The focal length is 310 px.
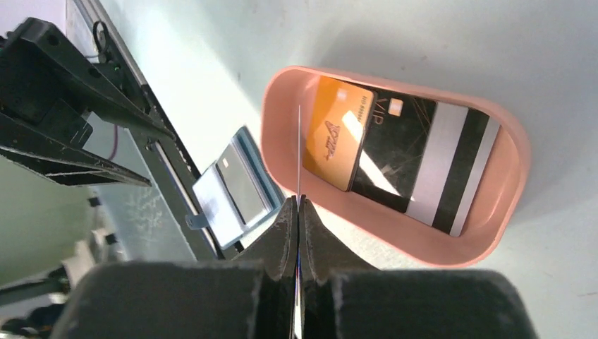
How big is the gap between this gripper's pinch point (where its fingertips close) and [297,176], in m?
0.115

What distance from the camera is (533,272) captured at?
188mm

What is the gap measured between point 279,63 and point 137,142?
39.4cm

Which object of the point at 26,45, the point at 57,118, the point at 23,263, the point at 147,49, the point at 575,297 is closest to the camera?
the point at 575,297

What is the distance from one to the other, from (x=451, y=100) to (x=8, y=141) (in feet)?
0.951

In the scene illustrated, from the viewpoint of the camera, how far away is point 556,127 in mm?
165

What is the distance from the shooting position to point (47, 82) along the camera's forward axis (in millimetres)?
233

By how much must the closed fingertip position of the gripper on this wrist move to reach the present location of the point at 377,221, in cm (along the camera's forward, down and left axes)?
(7.4, 2.1, -5.7)

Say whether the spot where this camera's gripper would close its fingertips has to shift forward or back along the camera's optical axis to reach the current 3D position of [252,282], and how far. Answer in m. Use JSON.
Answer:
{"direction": "back", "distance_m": 0.117}

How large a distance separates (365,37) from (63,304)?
1255 mm

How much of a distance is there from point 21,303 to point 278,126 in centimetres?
114.8

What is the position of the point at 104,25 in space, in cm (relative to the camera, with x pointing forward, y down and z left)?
(53.8, -25.8, 35.2)

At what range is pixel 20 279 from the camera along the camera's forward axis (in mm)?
1680

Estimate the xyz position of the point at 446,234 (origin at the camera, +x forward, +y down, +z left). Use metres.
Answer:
(0.211, 0.045, -0.101)

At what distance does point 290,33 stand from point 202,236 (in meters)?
0.327

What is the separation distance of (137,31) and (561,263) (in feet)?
1.888

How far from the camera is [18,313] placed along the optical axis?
0.953 meters

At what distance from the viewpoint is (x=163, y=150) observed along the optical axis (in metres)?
0.504

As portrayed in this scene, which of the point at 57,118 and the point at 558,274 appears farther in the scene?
the point at 57,118

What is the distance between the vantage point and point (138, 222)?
0.653 metres

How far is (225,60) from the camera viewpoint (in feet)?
1.128

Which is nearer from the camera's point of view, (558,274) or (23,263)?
(558,274)

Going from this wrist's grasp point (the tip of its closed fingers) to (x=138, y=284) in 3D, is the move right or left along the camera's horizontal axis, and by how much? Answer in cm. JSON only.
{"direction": "left", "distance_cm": 1.6}

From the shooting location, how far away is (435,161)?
0.683 feet

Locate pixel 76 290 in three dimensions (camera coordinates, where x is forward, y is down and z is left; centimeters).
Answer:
(3.2, 1.3, 2.4)

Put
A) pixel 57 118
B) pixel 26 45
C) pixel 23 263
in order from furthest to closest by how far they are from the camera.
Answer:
pixel 23 263, pixel 57 118, pixel 26 45

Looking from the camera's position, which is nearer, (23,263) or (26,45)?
(26,45)
